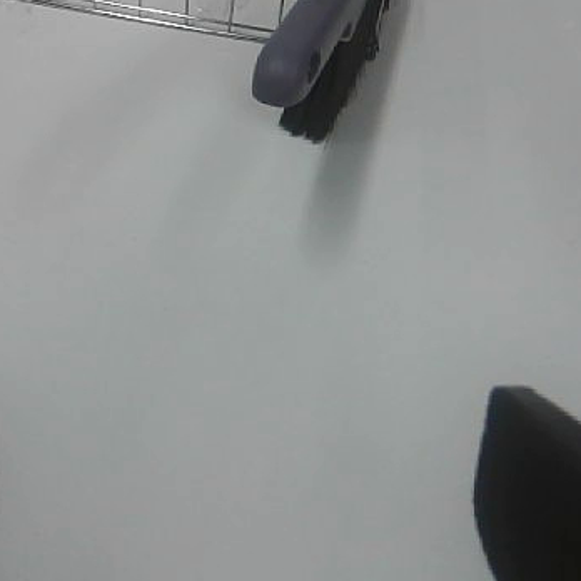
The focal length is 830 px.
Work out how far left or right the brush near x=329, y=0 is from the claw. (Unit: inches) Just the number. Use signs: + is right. +2.4
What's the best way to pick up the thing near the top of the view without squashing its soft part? Grip it by the handle
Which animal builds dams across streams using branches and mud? The beaver
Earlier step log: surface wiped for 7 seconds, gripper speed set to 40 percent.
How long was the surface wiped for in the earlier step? 7 seconds
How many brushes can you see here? There is one brush.
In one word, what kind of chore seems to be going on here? Cleaning
